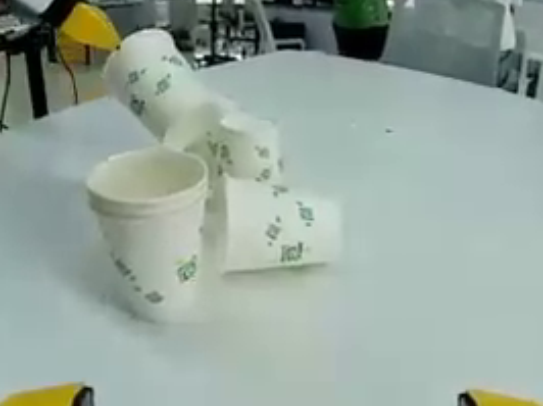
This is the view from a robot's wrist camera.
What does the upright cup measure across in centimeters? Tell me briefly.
The upright cup is approximately 5.8 centimetres in width.
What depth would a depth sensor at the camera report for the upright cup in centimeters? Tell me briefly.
Along the camera's viewing axis, the upright cup is 23.3 centimetres out.
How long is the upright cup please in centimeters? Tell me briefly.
Based on the photo, the length of the upright cup is estimated at 11.1 centimetres.
